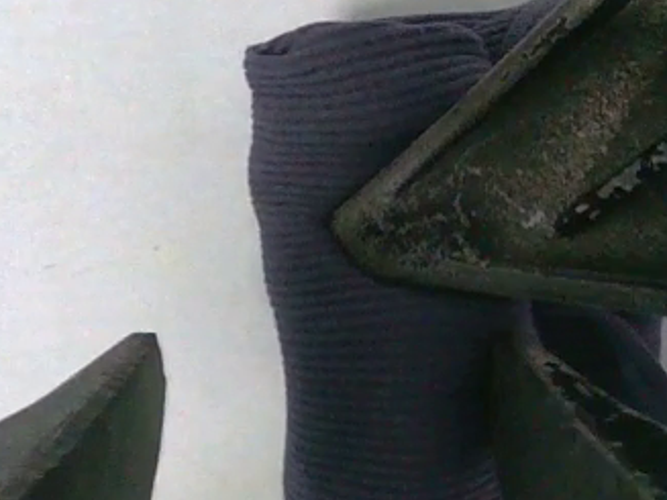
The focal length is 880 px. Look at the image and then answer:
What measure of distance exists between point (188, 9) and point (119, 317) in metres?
0.062

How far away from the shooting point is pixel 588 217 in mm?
126

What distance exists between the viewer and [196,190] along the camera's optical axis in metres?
0.175

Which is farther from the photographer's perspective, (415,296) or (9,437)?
(415,296)

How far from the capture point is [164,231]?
17.5cm

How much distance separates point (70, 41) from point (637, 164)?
0.343ft

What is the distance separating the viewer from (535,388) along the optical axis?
0.116m

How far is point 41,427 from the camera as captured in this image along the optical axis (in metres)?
0.100

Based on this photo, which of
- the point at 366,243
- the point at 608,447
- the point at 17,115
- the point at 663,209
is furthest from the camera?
the point at 17,115

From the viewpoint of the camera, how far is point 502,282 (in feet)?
0.441

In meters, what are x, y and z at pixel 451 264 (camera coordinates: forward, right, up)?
(0.137, 0.018, -0.002)

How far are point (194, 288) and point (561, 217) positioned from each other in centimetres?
8.1

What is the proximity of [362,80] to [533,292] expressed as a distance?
43 mm

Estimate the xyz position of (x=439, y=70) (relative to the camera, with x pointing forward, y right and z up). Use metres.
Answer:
(0.139, 0.017, 0.028)

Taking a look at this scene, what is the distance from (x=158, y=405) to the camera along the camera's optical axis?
14.3cm

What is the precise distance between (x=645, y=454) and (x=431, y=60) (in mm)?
72

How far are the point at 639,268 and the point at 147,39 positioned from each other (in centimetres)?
9.9

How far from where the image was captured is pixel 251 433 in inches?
7.41

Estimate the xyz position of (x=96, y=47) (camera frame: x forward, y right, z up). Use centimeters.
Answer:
(16.5, -4.5, 3.8)

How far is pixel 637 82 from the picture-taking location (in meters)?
0.120

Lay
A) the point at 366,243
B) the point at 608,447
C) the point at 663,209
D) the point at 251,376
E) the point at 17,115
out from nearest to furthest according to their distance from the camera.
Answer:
the point at 608,447 → the point at 663,209 → the point at 366,243 → the point at 17,115 → the point at 251,376

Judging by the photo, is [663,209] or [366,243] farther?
[366,243]

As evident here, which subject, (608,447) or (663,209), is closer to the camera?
(608,447)
